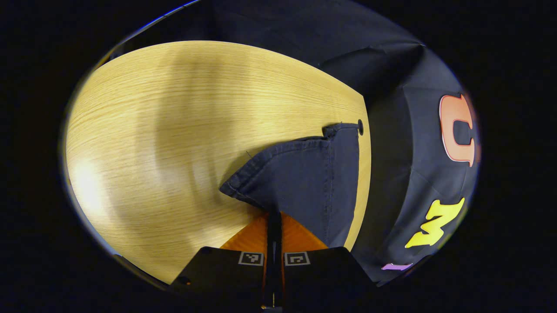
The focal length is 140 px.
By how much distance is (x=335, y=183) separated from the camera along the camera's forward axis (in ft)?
0.826

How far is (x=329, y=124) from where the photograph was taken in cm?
23.7

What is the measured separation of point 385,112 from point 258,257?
0.602 meters

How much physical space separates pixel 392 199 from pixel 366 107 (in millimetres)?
457

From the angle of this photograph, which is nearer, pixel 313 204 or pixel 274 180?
pixel 274 180

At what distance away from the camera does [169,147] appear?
90 mm

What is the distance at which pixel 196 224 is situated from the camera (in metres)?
0.105

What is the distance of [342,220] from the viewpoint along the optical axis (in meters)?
0.315

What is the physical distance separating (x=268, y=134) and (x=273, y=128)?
12 mm

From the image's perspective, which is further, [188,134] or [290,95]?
[290,95]

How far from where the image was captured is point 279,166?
160 mm

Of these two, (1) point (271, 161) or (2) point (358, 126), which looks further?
(2) point (358, 126)

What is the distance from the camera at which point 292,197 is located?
7.00 inches

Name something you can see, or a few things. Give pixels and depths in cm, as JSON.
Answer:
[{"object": "jeans", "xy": [304, 183], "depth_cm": 19.2}, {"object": "cuffs", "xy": [279, 152], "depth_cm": 15.7}]

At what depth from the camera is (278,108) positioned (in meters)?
0.161

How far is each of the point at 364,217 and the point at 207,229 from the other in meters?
0.705

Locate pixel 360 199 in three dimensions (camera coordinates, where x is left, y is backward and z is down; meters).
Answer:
(-0.308, -0.428, 0.166)

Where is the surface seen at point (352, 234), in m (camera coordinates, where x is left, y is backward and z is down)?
(-0.343, -0.480, 0.388)
